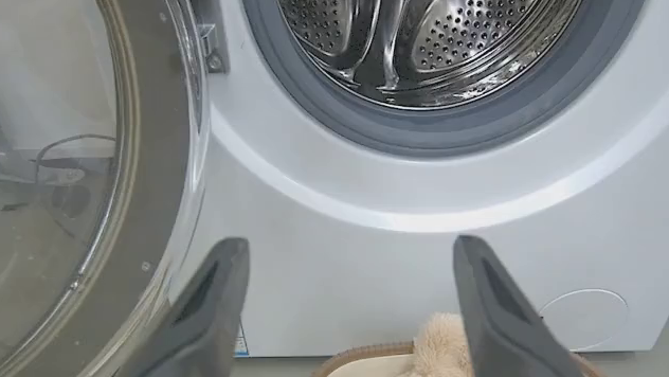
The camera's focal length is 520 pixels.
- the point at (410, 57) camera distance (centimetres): 85.5
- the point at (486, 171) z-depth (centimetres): 52.0
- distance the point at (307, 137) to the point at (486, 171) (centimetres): 18.3
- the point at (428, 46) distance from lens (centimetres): 84.1
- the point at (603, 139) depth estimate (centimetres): 49.5
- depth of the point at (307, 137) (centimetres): 51.1
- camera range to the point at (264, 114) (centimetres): 50.1
